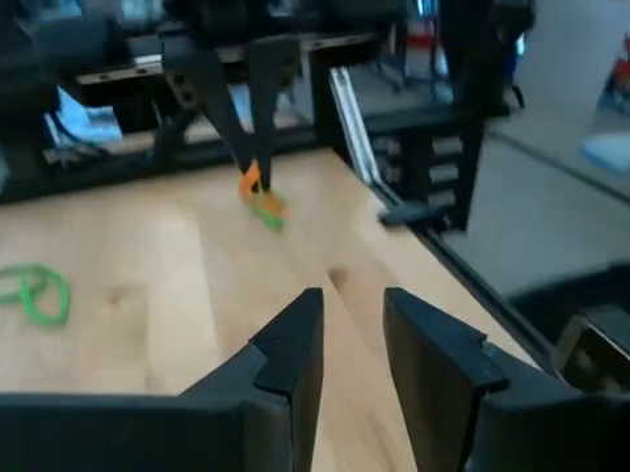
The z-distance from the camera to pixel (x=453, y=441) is 0.067 m.
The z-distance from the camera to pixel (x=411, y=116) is 0.607 m.
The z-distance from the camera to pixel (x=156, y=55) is 0.227 m.
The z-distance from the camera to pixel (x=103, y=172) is 0.500 m.
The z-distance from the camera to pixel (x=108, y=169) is 0.502 m.
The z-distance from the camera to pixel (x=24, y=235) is 0.427 m.
